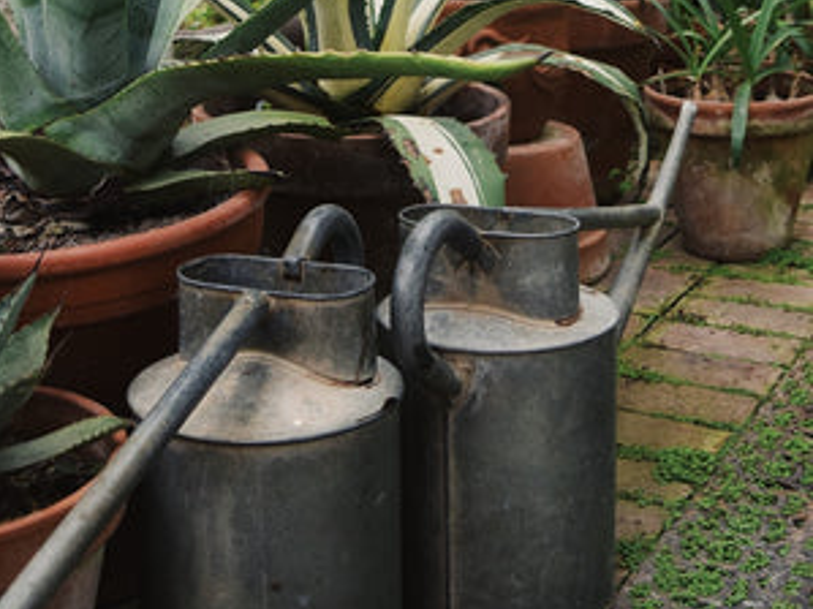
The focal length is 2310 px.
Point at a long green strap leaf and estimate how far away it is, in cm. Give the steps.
Pixel: (262, 74)
Edge pixels: (50, 129), (534, 53)
Size in pixels = sqrt((534 - 50)**2 + (129 - 53)**2) = 490 px
True size ~ 49.6 cm
Depth = focal length * true size / size in pixels = 2310 * 49.6 / 490 = 233.8 cm
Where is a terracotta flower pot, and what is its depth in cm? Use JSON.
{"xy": [101, 292], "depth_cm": 224.7}
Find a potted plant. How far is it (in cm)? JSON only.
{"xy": [398, 14], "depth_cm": 284.4}
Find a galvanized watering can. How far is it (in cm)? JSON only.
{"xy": [512, 417], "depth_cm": 225.5}
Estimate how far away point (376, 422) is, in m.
2.11
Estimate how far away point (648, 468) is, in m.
2.67
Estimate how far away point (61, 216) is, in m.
2.37
